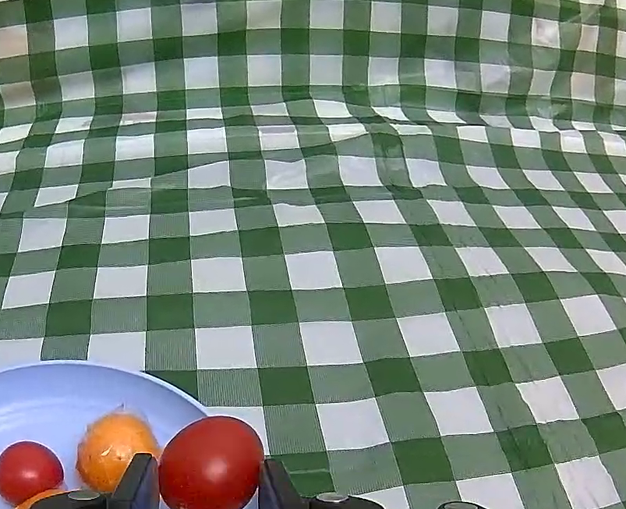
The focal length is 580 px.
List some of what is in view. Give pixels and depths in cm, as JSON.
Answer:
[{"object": "green checked cloth", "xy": [371, 249], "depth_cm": 39.7}, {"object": "red tomato", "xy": [211, 468], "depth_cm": 13.1}]

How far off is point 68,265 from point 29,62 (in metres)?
0.263

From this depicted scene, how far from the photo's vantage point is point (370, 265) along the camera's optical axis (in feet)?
1.261

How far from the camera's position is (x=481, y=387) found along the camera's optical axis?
31.5cm

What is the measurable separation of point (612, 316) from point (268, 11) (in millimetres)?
397

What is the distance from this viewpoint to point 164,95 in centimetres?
54.6

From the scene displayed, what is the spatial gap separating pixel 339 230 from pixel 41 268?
8.03 inches

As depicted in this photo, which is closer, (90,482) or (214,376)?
(90,482)

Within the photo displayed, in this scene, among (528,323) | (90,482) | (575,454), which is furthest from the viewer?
(528,323)

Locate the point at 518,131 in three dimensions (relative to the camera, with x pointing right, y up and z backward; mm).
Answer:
(206, 125, -548)

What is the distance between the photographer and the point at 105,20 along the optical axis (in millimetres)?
498

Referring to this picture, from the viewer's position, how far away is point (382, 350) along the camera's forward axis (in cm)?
33.2

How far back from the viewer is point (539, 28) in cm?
56.9

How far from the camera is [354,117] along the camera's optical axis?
0.543 metres

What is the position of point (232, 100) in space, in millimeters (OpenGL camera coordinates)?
(-74, 151, -555)

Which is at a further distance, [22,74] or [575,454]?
[22,74]

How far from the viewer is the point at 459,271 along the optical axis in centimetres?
38.7

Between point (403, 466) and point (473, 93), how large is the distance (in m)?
0.441
